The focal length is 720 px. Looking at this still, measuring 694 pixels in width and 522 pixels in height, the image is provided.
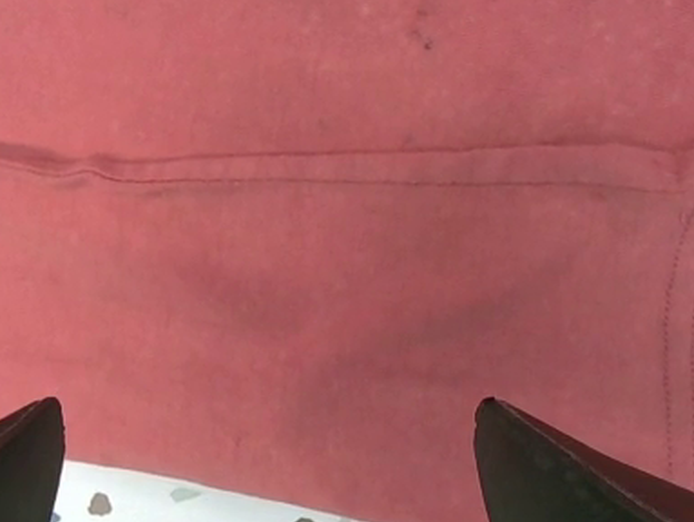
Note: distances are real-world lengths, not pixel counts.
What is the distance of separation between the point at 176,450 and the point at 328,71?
13.2 cm

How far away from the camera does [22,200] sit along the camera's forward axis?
225mm

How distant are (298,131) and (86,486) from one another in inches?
5.85

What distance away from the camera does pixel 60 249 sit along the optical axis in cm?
22.6

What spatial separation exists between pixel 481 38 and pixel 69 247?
5.44 inches

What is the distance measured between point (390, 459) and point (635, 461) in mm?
70

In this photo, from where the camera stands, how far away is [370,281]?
21.1cm

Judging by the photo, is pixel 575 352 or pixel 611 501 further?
pixel 575 352

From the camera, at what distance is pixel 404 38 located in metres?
0.195

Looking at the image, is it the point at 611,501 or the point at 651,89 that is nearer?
the point at 611,501

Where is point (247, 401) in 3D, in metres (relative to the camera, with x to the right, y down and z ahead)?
(-0.032, 0.045, 0.226)

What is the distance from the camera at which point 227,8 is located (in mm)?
201

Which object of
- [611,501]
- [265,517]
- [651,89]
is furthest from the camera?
[265,517]

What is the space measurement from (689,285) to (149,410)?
167 mm

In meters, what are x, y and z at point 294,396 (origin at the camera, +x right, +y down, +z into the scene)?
(-0.017, 0.043, 0.223)

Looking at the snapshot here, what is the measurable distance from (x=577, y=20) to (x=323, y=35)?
2.52 inches

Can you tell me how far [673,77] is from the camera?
18.7cm

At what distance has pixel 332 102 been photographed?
202 mm

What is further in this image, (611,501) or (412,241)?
(412,241)

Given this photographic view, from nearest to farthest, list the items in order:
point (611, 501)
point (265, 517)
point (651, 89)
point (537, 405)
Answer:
1. point (611, 501)
2. point (651, 89)
3. point (537, 405)
4. point (265, 517)

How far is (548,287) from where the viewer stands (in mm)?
202

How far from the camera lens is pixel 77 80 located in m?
0.213

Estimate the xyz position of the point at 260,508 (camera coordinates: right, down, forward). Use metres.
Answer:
(-0.029, 0.084, 0.234)
